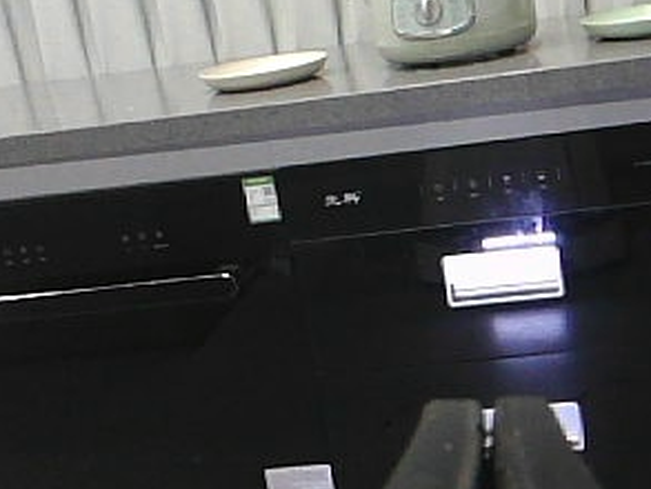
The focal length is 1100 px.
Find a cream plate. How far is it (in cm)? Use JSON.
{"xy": [263, 72], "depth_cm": 160.7}
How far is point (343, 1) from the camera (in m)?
2.103
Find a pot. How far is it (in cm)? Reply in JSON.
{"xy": [467, 12], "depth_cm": 153.4}
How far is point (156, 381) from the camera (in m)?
1.624
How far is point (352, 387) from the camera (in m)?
1.601
